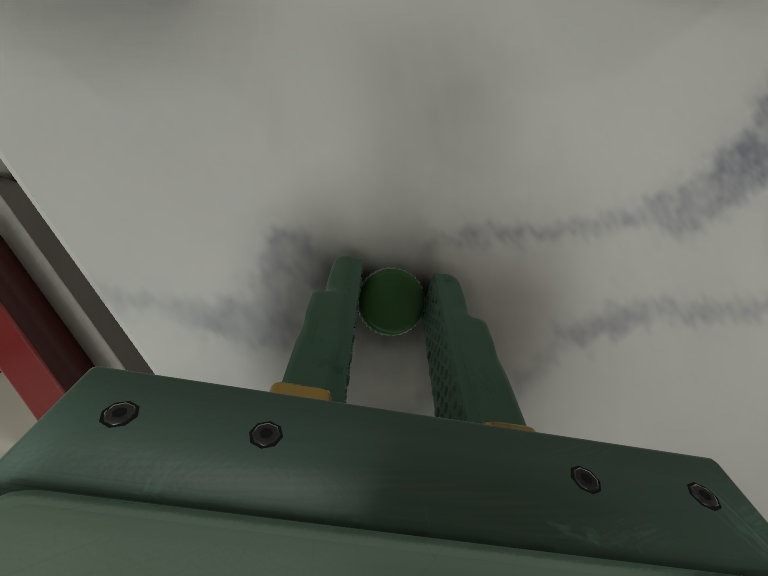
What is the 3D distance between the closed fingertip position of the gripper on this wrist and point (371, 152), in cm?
5.7

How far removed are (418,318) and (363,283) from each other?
25 millimetres

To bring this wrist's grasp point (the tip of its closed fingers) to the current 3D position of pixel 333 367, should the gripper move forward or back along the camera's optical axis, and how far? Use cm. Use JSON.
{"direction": "back", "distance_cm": 6.2}

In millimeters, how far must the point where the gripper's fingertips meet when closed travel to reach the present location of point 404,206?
35

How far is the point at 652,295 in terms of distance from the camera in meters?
0.169

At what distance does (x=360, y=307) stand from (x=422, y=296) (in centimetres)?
2.4

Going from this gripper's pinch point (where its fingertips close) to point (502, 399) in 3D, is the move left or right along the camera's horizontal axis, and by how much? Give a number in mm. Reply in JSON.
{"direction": "right", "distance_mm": 25}

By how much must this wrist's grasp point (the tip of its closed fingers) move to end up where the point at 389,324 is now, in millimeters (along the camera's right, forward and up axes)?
(-2, -6, -14)

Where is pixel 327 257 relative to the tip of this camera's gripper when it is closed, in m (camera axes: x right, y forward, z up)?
(-0.027, 0.003, 0.012)

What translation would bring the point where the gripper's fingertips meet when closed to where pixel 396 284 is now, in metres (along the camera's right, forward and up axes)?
(0.001, -0.005, 0.001)

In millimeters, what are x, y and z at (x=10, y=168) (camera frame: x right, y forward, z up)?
(-142, 146, 45)

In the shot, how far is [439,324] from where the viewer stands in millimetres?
124

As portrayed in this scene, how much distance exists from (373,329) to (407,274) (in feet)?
0.081

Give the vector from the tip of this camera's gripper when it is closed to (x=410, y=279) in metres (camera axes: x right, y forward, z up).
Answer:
(0.006, -0.005, 0.003)

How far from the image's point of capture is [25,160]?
0.147m

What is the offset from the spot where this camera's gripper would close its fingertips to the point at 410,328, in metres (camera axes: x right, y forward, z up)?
(0.006, -0.005, -0.016)

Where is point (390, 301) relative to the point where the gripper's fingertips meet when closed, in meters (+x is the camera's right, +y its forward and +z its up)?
(-0.001, -0.006, -0.005)

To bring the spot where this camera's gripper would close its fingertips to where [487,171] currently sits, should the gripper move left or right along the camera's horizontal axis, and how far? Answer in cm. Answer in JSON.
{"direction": "right", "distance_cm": 4.0}

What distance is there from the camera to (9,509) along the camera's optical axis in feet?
0.138

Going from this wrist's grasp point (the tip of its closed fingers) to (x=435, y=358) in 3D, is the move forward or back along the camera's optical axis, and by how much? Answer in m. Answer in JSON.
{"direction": "back", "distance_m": 0.031}
